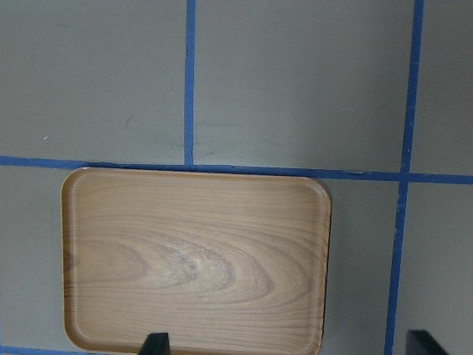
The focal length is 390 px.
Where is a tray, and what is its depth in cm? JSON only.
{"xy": [207, 259], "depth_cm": 46.1}
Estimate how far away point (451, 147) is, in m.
0.430
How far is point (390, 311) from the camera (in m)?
0.457
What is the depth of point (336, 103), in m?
0.432
